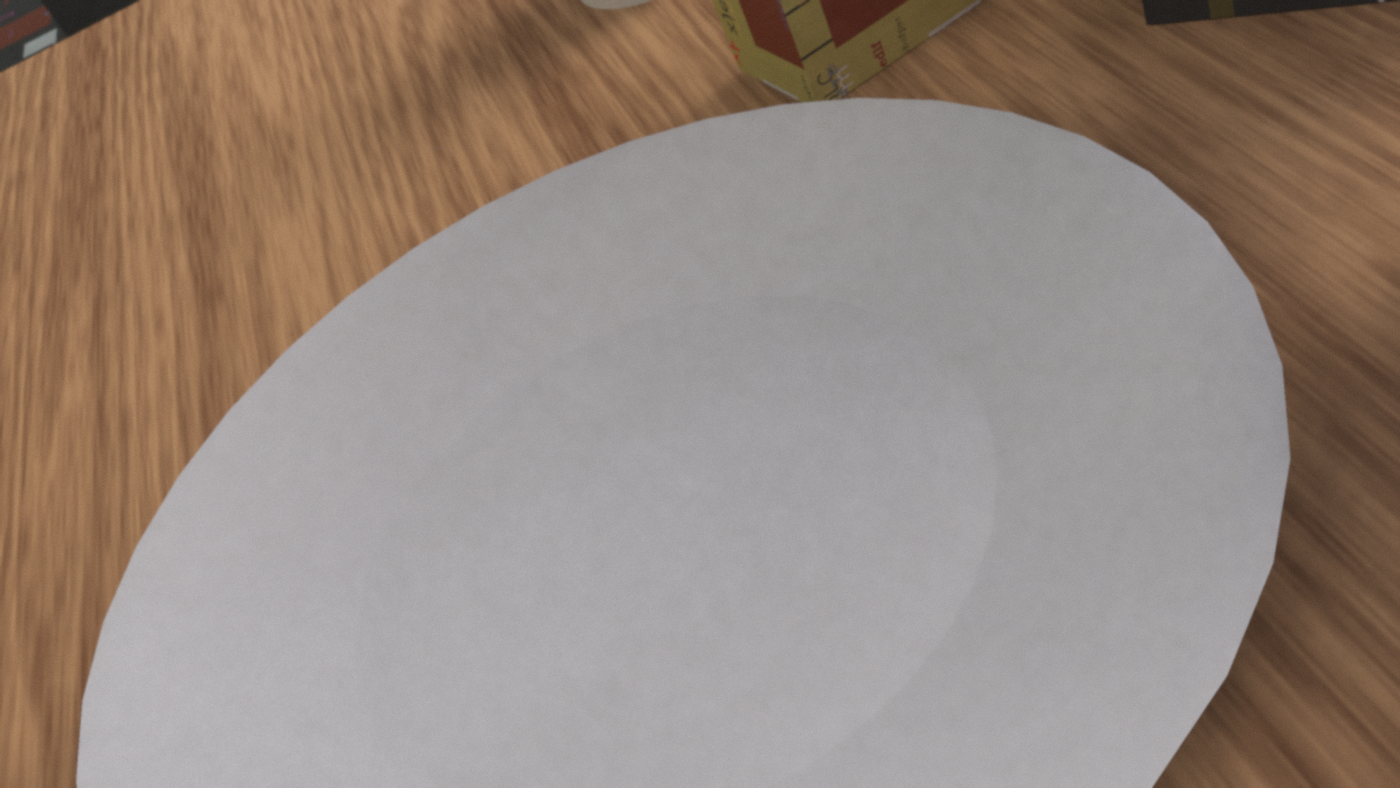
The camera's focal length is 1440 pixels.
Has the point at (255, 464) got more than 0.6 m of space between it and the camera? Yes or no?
No
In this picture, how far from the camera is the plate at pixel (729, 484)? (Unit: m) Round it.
About 0.26 m
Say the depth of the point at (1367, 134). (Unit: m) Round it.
About 0.27 m
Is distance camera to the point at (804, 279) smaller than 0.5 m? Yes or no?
Yes
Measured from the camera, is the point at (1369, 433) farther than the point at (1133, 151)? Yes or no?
No
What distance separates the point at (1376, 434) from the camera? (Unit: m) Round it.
About 0.22 m
